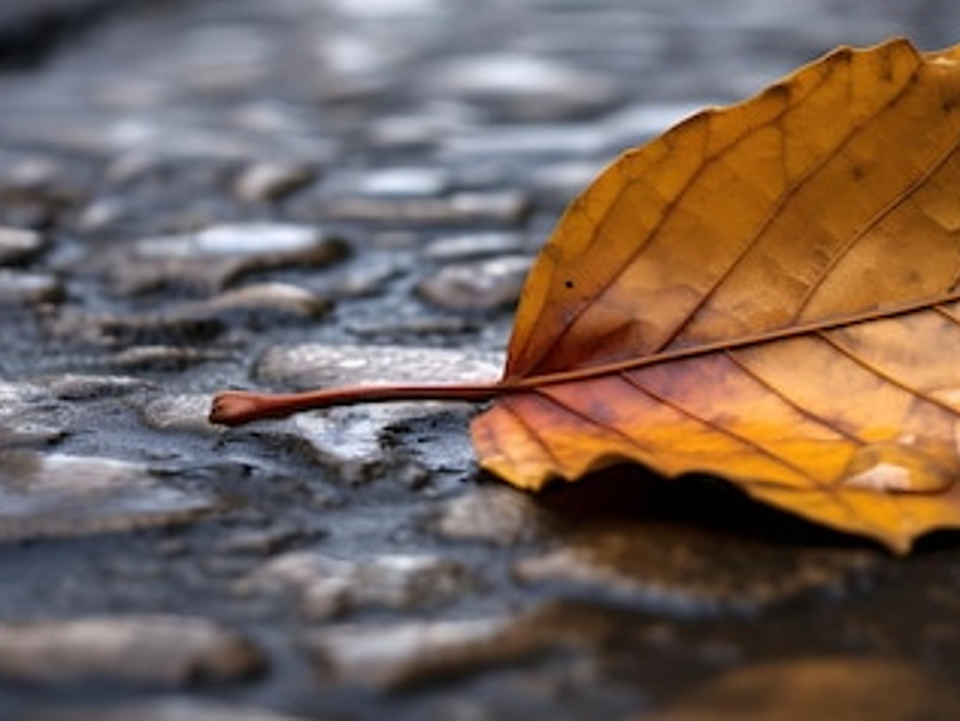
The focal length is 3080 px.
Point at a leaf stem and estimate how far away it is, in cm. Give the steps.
Location: (337, 398)
Edges: (210, 410), (501, 389)
Apparent size = sqrt((501 - 210)^2 + (410 - 389)^2) = 292 px
True size: about 2.2 cm
Depth = focal length * true size / apparent size = 3080 * 2.2 / 292 = 23.2 cm
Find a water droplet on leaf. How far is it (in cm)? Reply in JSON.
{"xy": [900, 468], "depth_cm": 21.4}
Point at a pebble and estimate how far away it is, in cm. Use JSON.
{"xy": [89, 649], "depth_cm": 19.7}
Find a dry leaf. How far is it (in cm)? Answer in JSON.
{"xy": [943, 277], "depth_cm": 22.9}
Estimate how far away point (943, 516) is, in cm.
21.0
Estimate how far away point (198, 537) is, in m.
0.215
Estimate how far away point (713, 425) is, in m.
0.222
